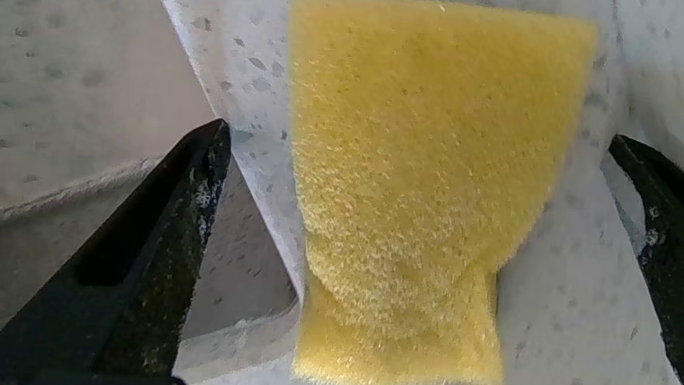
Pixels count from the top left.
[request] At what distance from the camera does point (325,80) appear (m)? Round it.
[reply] It's about 0.11 m away.
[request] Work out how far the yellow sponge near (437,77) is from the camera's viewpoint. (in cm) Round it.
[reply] About 11 cm.
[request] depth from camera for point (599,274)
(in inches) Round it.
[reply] That's 6 in.
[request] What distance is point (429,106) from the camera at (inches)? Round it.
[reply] Point (429,106) sits about 4 in away.
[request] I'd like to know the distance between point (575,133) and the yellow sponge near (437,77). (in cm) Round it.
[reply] About 4 cm, straight-line.
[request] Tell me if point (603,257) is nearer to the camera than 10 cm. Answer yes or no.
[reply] no
